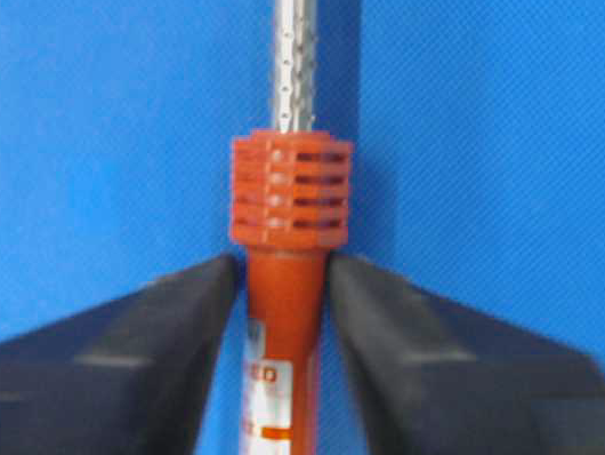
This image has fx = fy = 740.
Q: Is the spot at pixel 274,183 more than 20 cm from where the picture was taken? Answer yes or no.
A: No.
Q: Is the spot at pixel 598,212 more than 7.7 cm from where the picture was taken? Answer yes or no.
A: Yes.
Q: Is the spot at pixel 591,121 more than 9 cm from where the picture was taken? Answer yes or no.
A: Yes.
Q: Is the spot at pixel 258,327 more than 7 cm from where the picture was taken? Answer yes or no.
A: Yes.
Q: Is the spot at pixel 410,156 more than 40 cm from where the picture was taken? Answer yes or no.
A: No.
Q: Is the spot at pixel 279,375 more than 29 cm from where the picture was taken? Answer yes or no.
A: No.
